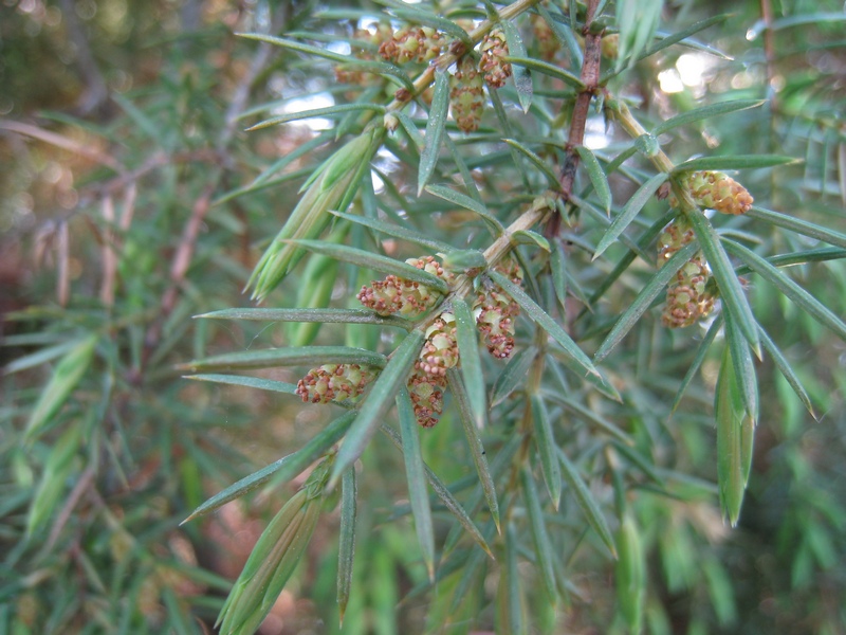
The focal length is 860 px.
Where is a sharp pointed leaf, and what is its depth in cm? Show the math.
Location: (416, 479)
Endpoints: (403, 388), (430, 579)
Apparent span = sqrt((430 - 403)**2 + (579 - 388)**2) = 193 px
Physical span ~ 1.4 cm
Depth = focal length * physical span / apparent span = 860 * 1.4 / 193 = 6.2 cm
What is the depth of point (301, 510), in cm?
7.0
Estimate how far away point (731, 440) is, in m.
0.074
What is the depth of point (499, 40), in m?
0.075
